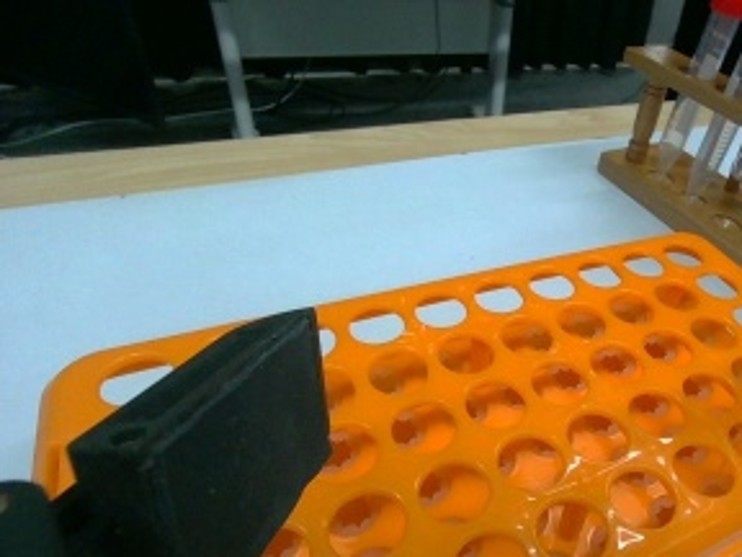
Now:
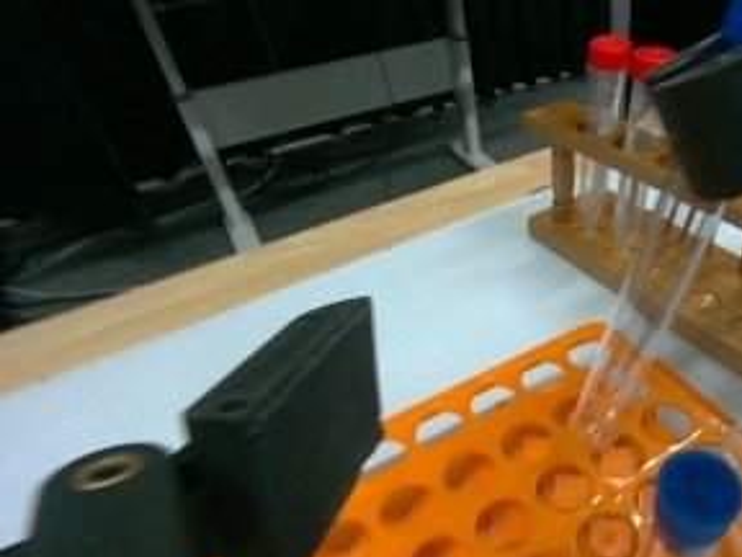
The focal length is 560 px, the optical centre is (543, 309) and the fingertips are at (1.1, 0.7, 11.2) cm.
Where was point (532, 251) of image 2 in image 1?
[599, 184]
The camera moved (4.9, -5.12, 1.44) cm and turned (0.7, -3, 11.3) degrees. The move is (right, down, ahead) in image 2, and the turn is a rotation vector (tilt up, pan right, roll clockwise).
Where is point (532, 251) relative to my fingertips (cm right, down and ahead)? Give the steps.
Same point in image 1: (599, 184)
Lens distortion: small
Without the rotation = (599, 184) rotated by (-0.7, 3, -11.3) degrees = (603, 179)
Shift in y = 179 - 251 = -72 px
Pixels from centre = 179 - 309 = -130 px
Depth = (focal length * move down - pixels from centre * move ahead) / shift = (560 * (-5.12) - (-130) * 1.44) / (-72) = (-2867.2 - (-187.2)) / (-72) = -2680 / (-72) = 37.2 cm
Right of the camera = (x - centre x) * depth / focal length = (532 - 543) * 37.2 / 560 = -0.7 cm
Down from the camera = (y - centre y) * depth / focal length = (251 - 309) * 37.2 / 560 = -3.9 cm
Offset = (right, down, depth) - fingertips = (-0.7, -3.9, 37.2) - (1.1, 0.7, 11.2) = (-1.8, -4.6, 26.0) cm
If I closed now, would that point be between the fingertips? no
